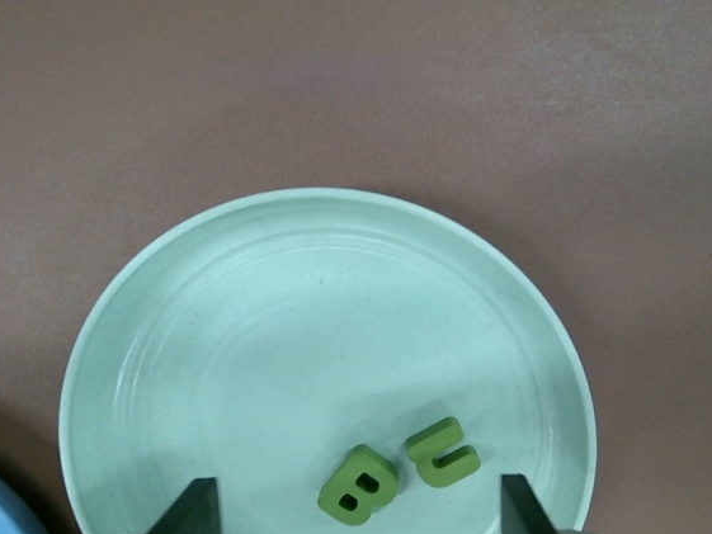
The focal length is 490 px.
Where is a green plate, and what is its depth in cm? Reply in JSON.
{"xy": [174, 382], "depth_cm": 19.9}
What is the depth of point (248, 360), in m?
0.198
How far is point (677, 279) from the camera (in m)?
0.194
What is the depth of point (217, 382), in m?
0.200
